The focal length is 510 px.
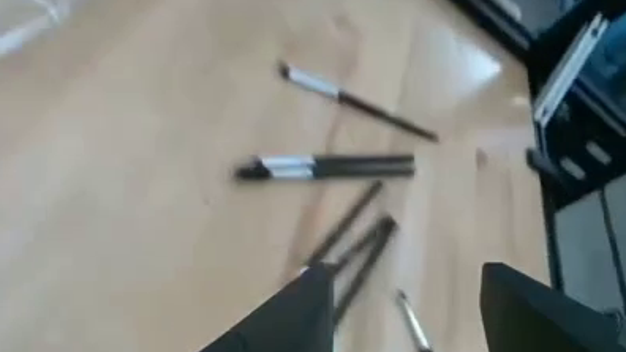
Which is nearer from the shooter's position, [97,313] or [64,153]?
[97,313]

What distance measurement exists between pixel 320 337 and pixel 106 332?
0.519ft

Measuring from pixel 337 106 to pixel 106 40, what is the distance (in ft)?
0.53

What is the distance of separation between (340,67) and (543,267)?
24.3 centimetres

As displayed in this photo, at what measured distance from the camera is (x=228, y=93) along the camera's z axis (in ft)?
1.07

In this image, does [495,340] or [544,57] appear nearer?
[495,340]

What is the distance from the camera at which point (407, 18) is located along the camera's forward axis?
1.756ft

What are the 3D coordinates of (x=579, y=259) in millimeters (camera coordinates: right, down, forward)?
(1184, 372, 2168)

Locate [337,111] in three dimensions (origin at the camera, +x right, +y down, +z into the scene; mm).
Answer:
(19, -48, 380)

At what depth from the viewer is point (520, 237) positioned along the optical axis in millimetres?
430

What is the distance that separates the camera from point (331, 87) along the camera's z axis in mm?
387

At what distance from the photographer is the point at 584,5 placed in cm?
60.3

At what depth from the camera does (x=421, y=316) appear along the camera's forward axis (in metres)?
0.31

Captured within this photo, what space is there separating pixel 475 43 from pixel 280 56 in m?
0.33

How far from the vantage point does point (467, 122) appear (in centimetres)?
48.6

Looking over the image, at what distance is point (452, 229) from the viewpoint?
0.38m

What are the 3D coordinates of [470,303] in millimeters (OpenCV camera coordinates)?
(110, 89, 347)

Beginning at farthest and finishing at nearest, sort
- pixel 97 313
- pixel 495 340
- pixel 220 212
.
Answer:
pixel 220 212
pixel 97 313
pixel 495 340

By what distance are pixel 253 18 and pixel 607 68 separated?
215.0 centimetres

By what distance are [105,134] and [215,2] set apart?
0.15 metres

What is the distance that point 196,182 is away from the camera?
277 millimetres

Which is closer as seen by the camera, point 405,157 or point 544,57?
point 405,157

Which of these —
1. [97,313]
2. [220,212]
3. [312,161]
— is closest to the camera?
[97,313]
